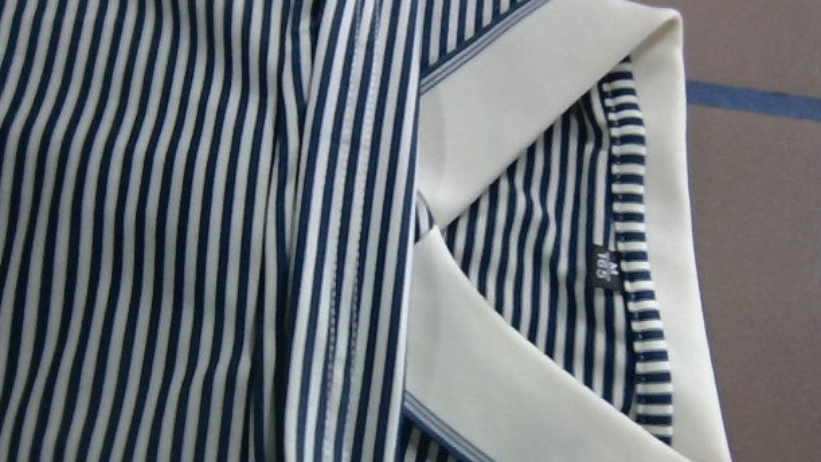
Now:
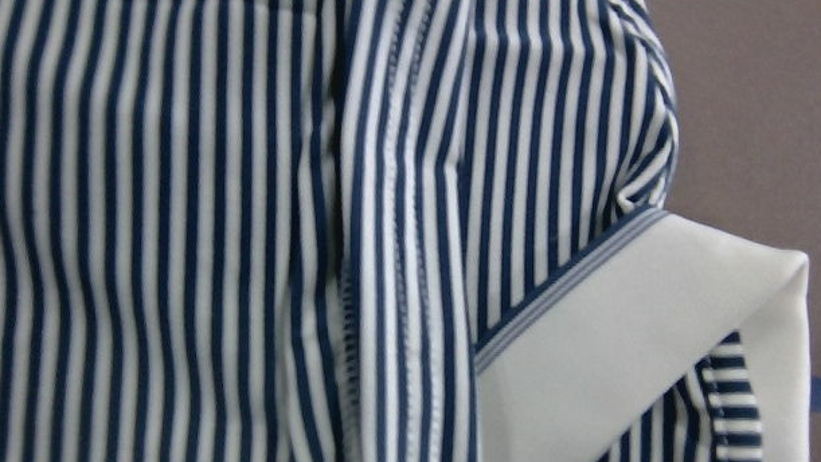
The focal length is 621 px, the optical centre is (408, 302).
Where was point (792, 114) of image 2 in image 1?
out of view
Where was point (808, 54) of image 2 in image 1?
out of view
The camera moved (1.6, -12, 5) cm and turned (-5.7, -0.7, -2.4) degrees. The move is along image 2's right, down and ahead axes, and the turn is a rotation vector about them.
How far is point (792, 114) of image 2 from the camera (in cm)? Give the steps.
Match in image 1: out of view, so can't triangulate
Estimated depth ≈ 18.6 cm
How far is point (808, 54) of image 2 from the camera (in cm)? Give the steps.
Match in image 1: out of view, so can't triangulate
Estimated depth ≈ 19.0 cm
